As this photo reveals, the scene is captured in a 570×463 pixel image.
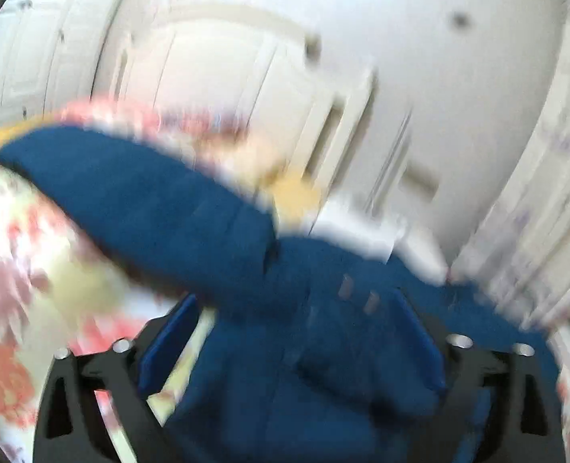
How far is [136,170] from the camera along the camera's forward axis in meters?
0.23

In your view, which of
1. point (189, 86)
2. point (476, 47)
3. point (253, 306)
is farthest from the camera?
point (189, 86)

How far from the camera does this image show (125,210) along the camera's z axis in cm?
19.6

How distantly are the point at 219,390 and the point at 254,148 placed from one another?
2.705 feet

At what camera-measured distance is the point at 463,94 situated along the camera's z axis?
701mm

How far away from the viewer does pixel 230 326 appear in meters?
0.18

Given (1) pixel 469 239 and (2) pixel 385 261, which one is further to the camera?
(1) pixel 469 239

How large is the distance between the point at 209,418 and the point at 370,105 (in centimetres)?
105.7

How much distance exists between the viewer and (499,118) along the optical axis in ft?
2.21

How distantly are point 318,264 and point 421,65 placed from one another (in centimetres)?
98.0

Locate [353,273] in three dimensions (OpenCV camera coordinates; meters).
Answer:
(0.082, 0.051, 0.284)

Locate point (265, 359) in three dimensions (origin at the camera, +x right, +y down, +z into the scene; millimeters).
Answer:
(-16, 96, 168)

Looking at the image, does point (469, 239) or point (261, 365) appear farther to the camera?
point (469, 239)

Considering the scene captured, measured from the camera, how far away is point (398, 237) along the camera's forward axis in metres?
0.86

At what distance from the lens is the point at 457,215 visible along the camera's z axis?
3.019 feet

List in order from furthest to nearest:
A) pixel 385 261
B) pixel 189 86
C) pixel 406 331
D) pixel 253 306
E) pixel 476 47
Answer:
1. pixel 189 86
2. pixel 476 47
3. pixel 385 261
4. pixel 253 306
5. pixel 406 331

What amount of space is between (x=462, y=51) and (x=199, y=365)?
124.7 centimetres

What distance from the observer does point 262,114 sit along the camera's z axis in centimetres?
99.3

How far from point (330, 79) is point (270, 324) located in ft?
3.18

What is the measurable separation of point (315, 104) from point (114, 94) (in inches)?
55.04

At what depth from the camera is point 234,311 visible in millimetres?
194

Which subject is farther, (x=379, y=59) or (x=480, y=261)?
(x=379, y=59)

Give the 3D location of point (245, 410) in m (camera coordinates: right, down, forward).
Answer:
(-0.027, 0.116, 0.128)
